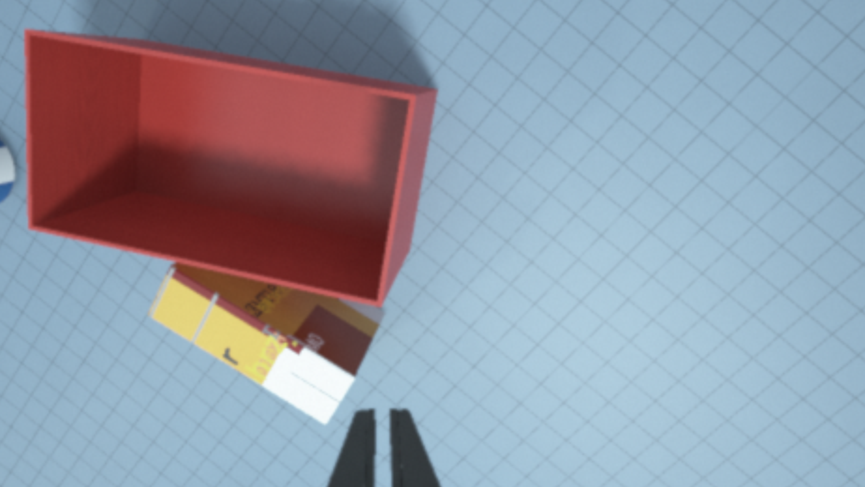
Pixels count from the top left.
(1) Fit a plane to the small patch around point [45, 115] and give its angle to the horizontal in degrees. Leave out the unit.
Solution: 90
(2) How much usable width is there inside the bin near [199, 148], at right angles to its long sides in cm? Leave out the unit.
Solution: 8.7
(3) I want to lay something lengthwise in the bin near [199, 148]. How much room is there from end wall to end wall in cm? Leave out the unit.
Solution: 16.8
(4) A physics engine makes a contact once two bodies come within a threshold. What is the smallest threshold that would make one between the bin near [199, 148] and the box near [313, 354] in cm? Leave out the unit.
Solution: 0.6
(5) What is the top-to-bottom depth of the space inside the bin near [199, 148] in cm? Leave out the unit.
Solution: 8.3
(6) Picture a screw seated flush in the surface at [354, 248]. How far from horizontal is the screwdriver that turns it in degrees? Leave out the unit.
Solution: 0
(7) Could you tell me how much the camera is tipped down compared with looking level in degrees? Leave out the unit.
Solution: 72
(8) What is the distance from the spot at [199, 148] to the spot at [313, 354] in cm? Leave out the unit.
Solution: 14.6
